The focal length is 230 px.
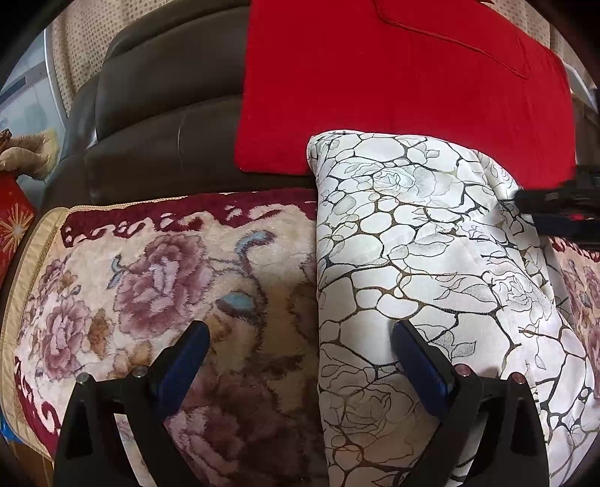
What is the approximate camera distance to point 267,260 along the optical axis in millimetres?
214

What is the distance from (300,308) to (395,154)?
15.4 centimetres

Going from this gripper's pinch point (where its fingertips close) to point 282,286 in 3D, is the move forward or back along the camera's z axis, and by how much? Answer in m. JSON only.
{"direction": "forward", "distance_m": 0.062}

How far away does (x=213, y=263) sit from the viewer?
22.2 cm

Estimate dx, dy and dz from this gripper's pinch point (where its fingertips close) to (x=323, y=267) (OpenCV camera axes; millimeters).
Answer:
(16, -28, 24)

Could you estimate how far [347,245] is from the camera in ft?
0.492

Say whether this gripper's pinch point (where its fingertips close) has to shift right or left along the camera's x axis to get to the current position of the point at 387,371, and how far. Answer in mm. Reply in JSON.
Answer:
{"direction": "right", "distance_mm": 42}

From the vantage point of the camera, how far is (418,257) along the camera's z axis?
124 mm

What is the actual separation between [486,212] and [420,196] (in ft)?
0.199

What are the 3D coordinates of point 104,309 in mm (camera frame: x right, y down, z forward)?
(-227, 61, 191)

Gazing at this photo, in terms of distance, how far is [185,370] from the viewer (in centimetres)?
7.7

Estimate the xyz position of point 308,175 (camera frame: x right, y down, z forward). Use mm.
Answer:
(14, -114, 306)

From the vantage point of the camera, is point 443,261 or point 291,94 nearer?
point 443,261

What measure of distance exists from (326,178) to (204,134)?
9.16 inches

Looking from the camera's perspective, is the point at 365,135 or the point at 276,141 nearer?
the point at 365,135

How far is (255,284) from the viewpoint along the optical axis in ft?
0.646

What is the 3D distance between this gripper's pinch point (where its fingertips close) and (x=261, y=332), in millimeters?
50

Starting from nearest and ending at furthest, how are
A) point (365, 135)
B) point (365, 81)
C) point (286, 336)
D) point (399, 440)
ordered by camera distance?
point (399, 440) → point (286, 336) → point (365, 135) → point (365, 81)

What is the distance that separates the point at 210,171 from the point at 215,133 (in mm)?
62

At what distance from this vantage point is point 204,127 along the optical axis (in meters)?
0.300

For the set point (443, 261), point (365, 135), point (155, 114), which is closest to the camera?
point (443, 261)

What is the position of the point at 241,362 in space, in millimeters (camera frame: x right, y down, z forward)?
(-42, 76, 151)

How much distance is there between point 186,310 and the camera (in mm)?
189

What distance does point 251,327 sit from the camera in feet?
0.556

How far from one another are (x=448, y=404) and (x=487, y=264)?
0.094 meters

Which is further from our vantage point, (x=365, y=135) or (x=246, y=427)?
(x=365, y=135)

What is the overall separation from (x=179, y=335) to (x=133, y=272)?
121 millimetres
